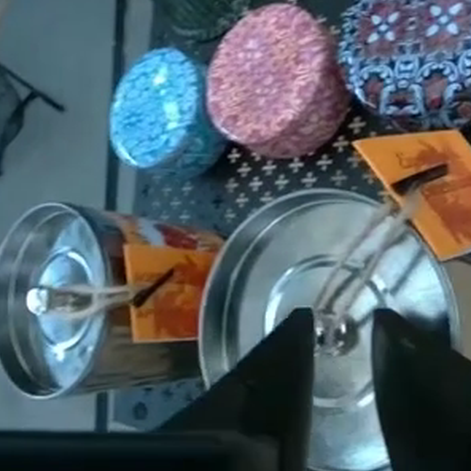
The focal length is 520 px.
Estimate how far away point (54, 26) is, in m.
2.102
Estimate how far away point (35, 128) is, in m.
2.075
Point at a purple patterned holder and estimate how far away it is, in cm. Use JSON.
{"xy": [432, 27], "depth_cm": 17.4}
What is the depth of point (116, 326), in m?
0.186
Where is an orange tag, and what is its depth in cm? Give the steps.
Location: (166, 320)
Endpoints: (161, 340), (169, 248)
Size in the image = sqrt((169 - 161)**2 + (340 - 248)**2) = 92 px
Physical size ~ 3.5 cm
Depth = focal length * physical size / size in the image = 520 * 3.5 / 92 = 19.8 cm
